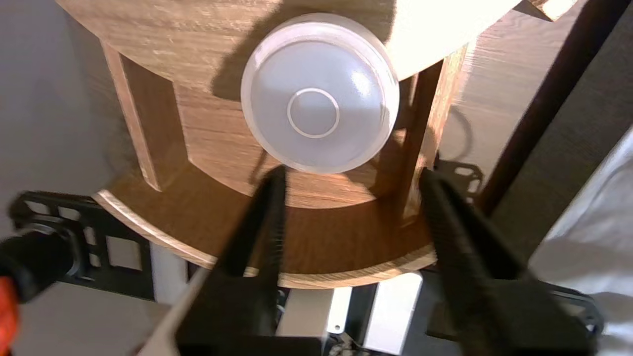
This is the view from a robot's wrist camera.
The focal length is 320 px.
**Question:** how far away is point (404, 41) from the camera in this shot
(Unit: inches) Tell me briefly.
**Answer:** Maybe 7.1 in.

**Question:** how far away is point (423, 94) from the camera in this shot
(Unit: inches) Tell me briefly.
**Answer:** Maybe 10.5 in.

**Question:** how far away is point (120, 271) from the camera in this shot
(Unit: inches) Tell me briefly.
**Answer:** Maybe 19.4 in.

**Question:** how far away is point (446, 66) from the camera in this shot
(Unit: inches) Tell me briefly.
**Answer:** Maybe 8.6 in.

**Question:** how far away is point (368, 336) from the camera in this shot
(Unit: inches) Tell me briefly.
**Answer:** Maybe 17.1 in.

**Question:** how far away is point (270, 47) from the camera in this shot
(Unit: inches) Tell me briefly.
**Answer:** Maybe 5.7 in.

